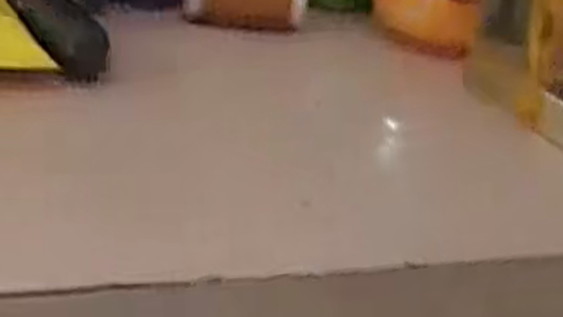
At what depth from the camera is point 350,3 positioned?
46.0 cm

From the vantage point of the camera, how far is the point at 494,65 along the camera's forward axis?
15.72 inches

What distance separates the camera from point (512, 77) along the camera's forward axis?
1.302 ft

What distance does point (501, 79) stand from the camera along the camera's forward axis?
39.9 centimetres

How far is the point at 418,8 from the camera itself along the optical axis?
43.5cm

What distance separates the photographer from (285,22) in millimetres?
435

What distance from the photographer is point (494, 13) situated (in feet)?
1.296

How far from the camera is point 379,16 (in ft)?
1.461
